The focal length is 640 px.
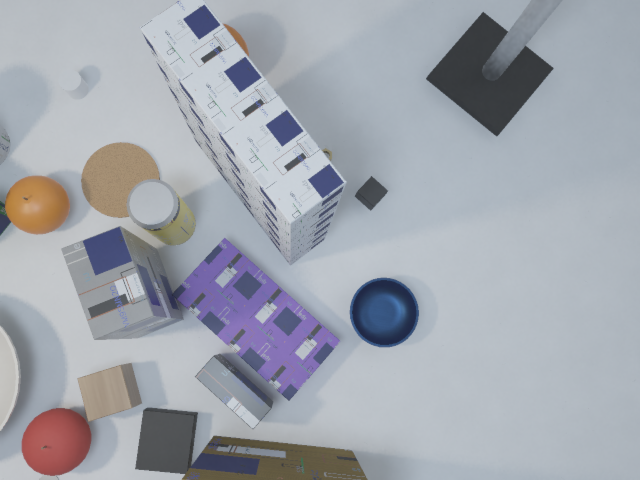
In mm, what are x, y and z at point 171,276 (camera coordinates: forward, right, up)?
(780, -182, -45)

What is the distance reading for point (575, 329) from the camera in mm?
794

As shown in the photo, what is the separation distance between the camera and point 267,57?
32.53 inches

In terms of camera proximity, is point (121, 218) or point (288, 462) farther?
point (121, 218)

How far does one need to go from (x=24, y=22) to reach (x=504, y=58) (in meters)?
0.606

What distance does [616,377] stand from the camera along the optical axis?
78.8cm

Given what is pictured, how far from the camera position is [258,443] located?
0.734 meters

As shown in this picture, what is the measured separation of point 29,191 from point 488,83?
57.5cm

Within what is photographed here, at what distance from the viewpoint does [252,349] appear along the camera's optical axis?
2.429 feet

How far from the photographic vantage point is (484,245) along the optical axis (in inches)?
31.64

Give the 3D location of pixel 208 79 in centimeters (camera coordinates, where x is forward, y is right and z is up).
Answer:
(49.7, -8.7, 12.5)

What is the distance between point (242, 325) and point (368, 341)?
0.150 metres

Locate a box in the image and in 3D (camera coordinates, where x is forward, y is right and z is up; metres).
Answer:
[166,440], at (0.727, -0.176, -0.229)

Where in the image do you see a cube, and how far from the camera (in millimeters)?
[109,391], 709 millimeters

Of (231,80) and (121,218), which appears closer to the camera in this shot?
(231,80)

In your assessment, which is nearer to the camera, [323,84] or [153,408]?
[153,408]

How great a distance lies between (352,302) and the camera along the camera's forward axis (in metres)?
0.760

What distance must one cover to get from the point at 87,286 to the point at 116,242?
0.162 feet

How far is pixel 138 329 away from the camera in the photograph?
0.666 metres
